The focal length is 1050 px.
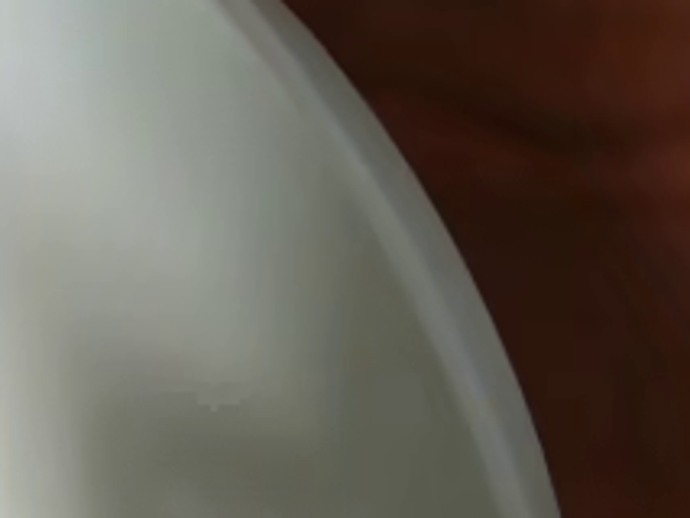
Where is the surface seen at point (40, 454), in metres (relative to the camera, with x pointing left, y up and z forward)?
(0.038, -0.026, 0.146)

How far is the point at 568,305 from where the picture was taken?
0.26m

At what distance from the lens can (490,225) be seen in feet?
0.83

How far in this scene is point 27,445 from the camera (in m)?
0.15

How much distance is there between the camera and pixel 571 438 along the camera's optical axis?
25.0 cm

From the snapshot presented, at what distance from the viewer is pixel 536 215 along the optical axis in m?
0.26

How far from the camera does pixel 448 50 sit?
258 millimetres

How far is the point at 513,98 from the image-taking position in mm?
259

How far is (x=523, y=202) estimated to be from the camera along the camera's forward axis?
25.6 centimetres

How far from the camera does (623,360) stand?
255 mm
